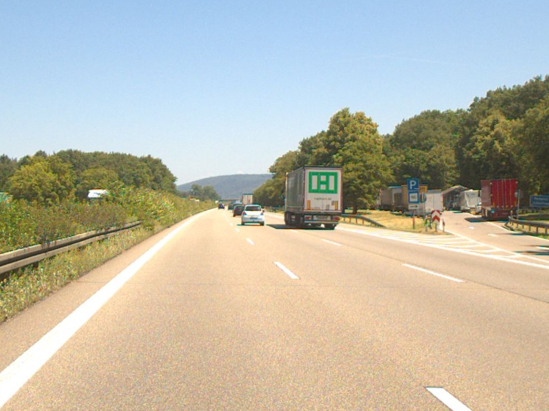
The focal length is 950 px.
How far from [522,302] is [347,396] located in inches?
341

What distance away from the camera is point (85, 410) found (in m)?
6.99

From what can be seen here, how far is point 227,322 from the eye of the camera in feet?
40.3

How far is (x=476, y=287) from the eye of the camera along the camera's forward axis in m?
18.4

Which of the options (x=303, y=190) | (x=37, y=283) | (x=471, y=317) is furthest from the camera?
(x=303, y=190)

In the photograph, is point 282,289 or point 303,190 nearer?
point 282,289

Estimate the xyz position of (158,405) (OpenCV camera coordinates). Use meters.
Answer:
(-0.88, 1.45, 7.19)

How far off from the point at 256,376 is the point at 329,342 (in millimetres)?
2361

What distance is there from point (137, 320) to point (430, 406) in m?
5.84

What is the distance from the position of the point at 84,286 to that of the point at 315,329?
6.54 m

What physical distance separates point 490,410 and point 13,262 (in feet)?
32.8

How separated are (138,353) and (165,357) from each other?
524 mm

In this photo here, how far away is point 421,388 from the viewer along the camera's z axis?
810 cm

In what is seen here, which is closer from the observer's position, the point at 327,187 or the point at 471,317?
the point at 471,317

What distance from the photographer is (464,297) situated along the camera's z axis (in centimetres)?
1629

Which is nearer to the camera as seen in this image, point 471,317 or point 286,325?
point 286,325

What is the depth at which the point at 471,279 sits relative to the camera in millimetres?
20155

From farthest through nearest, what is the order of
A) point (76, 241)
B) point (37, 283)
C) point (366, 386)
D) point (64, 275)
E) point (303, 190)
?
point (303, 190), point (76, 241), point (64, 275), point (37, 283), point (366, 386)

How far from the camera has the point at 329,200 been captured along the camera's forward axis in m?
61.4

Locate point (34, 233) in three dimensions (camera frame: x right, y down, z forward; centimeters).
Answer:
(-434, 48, 1702)

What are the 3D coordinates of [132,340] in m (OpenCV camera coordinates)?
(-1.61, 1.46, 10.69)

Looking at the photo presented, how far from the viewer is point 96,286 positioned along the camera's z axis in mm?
17221

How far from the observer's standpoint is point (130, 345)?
1020 centimetres
